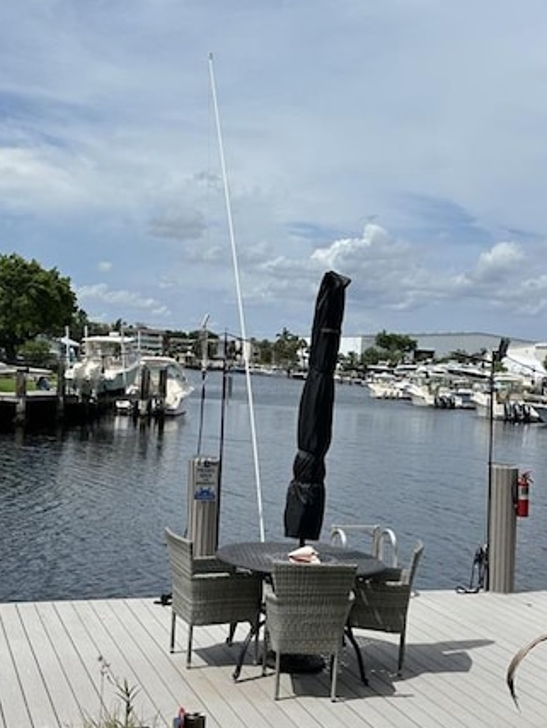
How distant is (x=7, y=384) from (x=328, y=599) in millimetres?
62171

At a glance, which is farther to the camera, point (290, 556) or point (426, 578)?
point (426, 578)

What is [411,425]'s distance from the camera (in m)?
62.3

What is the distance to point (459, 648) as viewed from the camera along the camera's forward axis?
7.47m

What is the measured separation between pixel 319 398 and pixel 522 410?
67.3 meters

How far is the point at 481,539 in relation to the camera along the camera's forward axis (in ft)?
70.5

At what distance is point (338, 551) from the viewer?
726cm

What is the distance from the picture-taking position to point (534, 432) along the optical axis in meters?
63.4

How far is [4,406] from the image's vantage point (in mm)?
46660

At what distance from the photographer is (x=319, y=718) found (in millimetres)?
5821

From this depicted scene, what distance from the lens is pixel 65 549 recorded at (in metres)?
18.6

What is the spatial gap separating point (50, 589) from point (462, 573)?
6.87 m

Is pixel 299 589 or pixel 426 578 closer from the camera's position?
pixel 299 589

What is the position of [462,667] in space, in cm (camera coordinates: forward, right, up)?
(700, 133, -213)

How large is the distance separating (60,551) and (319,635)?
1320cm

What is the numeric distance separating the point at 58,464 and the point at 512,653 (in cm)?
2684

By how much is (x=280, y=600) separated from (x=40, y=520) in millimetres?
16800

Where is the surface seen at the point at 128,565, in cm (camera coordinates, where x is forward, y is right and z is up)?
(1732, -248, -346)

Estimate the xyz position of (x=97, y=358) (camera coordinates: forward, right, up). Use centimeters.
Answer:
(6431, -1107, 27)

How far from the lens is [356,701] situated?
6165 mm
